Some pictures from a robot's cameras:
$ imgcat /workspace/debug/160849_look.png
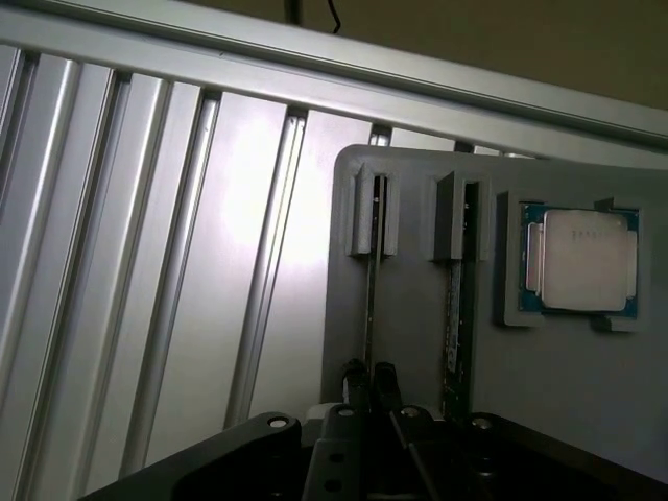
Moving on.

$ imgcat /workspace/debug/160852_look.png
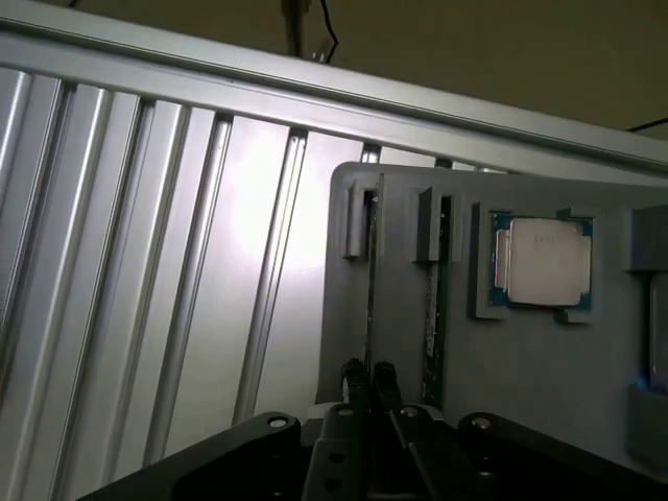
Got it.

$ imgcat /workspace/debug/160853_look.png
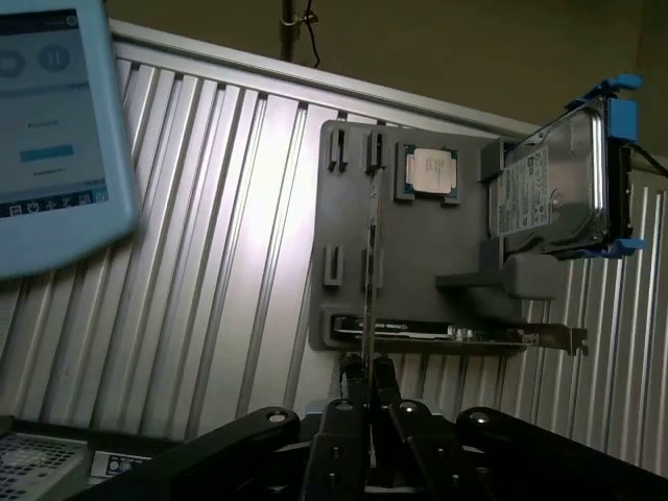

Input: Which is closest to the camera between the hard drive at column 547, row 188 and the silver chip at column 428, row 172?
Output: hard drive
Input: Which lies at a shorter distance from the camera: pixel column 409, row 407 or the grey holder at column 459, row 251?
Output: pixel column 409, row 407
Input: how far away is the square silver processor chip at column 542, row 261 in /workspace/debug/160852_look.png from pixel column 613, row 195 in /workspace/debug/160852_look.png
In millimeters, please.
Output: 62
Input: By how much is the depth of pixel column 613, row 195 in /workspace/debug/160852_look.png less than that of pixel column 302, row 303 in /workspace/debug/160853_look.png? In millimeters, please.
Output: 163
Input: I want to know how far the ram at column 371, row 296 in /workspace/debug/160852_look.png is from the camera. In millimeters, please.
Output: 201
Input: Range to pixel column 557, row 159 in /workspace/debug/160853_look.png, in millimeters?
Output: 300
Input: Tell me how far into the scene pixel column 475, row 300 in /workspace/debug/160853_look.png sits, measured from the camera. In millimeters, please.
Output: 392
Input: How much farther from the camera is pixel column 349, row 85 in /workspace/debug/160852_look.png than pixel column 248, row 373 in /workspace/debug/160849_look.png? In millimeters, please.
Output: 35
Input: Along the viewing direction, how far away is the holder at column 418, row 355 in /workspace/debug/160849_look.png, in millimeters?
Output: 175
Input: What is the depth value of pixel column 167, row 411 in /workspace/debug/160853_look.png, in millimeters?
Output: 352
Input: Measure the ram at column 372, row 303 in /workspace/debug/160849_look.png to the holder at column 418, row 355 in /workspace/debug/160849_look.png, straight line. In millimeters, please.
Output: 33
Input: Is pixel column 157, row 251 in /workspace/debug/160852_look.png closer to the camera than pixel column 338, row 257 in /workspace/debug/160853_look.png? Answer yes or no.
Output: Yes
